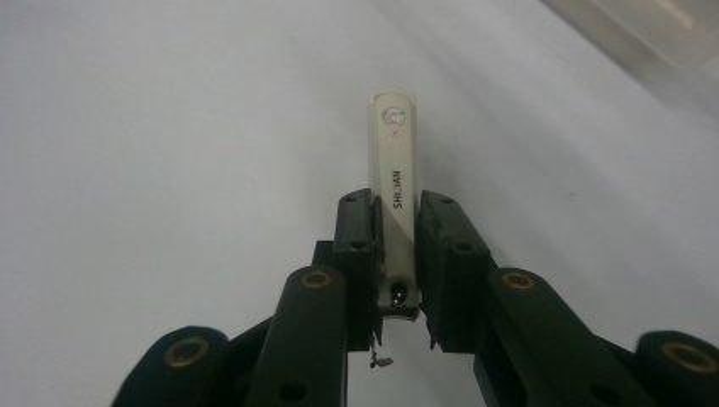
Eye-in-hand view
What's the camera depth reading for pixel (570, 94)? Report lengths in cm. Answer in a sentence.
Measured from the camera, pixel (570, 94) is 16.6cm away.
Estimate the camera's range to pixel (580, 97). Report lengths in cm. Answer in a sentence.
Looking through the camera, pixel (580, 97) is about 16.6cm away.
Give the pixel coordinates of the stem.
I'd need a view that shows the stem, and this one doesn't.
